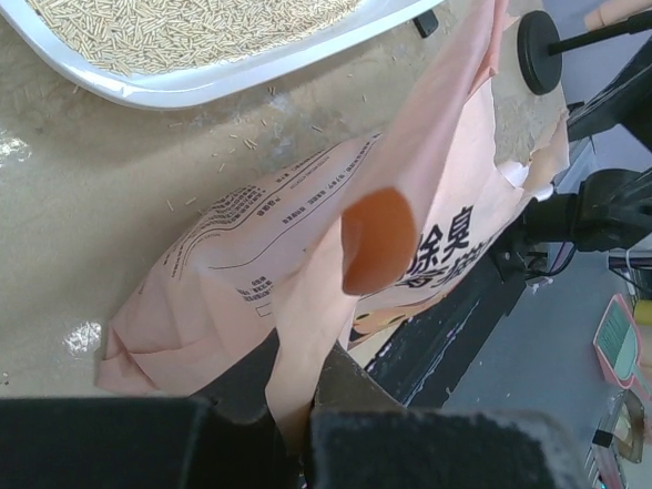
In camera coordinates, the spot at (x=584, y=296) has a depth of 0.72 meters.
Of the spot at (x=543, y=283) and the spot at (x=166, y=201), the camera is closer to the spot at (x=166, y=201).
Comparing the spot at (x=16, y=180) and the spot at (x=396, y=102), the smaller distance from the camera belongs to the spot at (x=16, y=180).
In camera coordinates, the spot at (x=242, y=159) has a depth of 0.31 meters.
